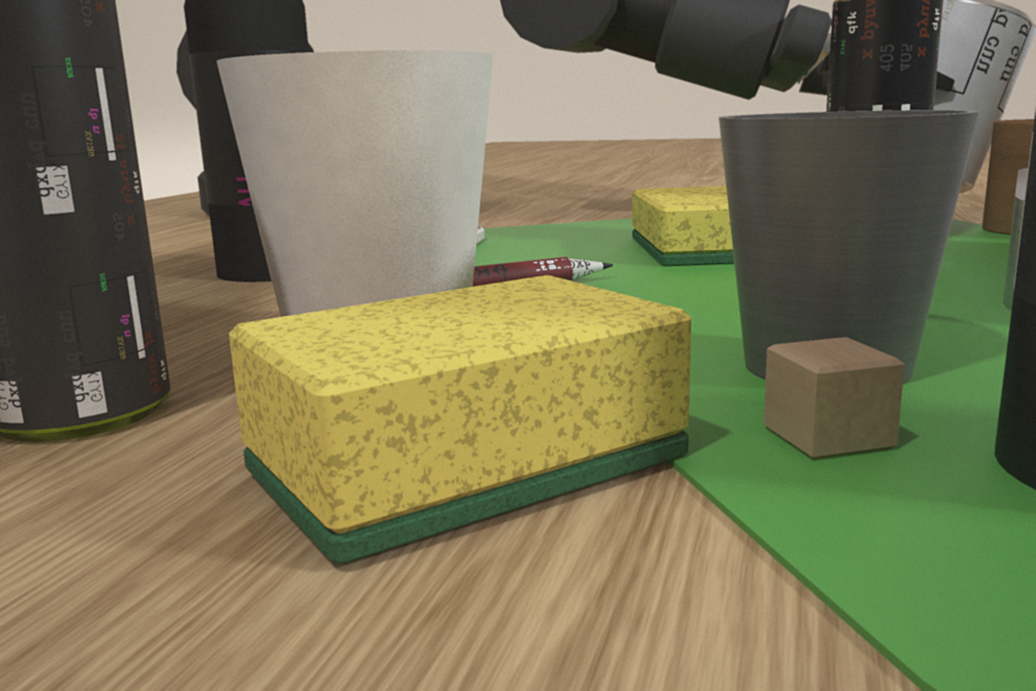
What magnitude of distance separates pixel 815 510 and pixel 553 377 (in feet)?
0.205

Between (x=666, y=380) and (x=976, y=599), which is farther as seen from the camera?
(x=666, y=380)

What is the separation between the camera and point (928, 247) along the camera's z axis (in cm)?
24.9

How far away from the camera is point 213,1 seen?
1.402 ft

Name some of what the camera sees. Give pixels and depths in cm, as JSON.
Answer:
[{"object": "sponge", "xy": [683, 225], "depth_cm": 45.4}]

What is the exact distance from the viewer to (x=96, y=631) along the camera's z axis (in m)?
0.156

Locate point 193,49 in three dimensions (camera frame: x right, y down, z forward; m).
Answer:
(-0.162, -0.147, 0.442)

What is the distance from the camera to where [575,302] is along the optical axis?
0.727 feet

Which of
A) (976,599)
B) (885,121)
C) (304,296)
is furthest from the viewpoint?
(304,296)

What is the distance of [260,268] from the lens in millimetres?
462

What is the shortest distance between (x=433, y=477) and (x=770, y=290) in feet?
0.428

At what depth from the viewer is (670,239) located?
456 millimetres

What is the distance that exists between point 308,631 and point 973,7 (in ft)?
1.832

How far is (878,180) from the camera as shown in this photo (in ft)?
0.775

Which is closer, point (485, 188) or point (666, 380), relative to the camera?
point (666, 380)

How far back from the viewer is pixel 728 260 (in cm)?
46.0

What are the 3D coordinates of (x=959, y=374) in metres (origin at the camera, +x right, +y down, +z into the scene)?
(0.137, 0.009, 0.275)

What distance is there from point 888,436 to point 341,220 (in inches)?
6.65
